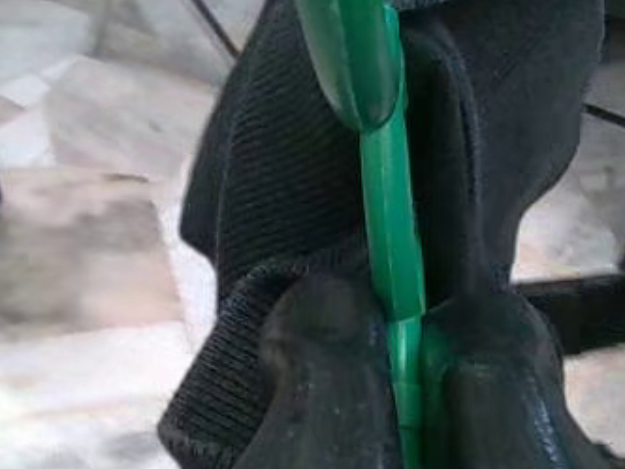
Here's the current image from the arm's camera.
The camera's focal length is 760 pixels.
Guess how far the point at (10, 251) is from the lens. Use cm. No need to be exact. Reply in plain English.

The camera is 116 centimeters from the point at (10, 251).

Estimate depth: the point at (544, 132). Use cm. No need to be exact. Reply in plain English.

14 centimeters, roughly.

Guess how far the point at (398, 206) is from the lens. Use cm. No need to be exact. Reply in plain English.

Somewhere near 9 centimeters.

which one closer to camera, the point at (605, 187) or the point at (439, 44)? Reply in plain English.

The point at (439, 44) is closest.

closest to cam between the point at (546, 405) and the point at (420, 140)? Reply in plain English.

The closer one is the point at (546, 405).

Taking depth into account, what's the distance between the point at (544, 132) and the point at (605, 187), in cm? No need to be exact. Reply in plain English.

Approximately 112 centimeters.

